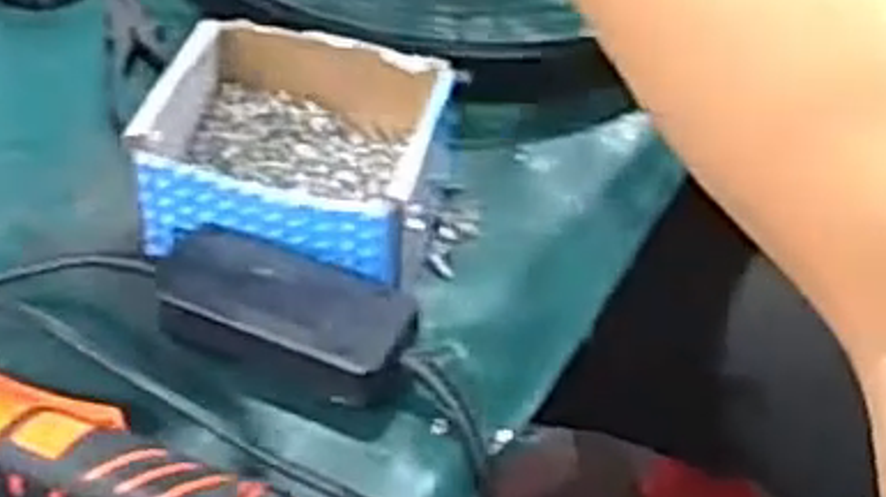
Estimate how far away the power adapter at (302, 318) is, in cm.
63.0
